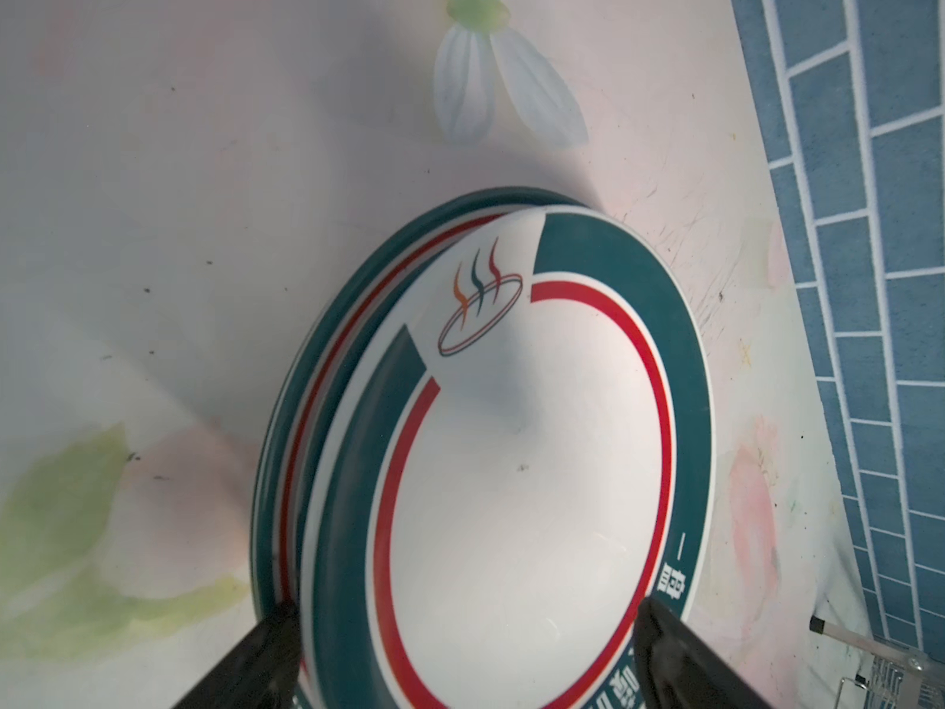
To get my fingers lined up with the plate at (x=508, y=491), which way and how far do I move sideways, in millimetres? 15 mm to the right.
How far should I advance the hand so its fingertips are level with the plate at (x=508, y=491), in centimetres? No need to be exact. 5 cm.
